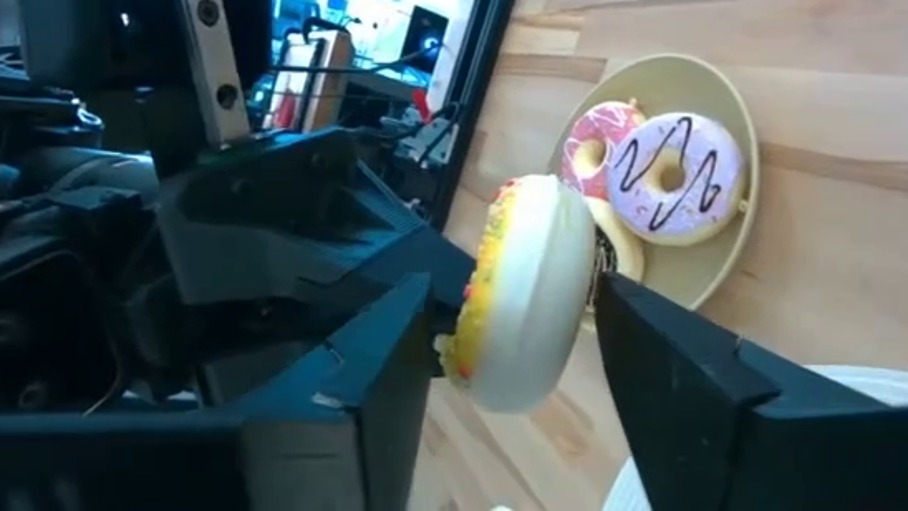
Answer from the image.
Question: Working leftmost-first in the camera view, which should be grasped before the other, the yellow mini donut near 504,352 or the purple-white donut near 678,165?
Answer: the yellow mini donut

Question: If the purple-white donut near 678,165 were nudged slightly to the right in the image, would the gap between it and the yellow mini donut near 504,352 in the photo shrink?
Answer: no

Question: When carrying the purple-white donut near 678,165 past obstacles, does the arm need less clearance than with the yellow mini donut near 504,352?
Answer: no

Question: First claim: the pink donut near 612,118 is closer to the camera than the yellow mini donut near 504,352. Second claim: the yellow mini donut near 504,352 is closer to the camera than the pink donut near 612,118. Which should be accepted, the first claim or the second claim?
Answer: the second claim

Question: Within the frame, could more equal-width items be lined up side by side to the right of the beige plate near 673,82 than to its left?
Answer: no

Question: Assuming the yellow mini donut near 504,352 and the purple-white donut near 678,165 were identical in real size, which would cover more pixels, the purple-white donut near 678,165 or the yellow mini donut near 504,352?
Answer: the yellow mini donut

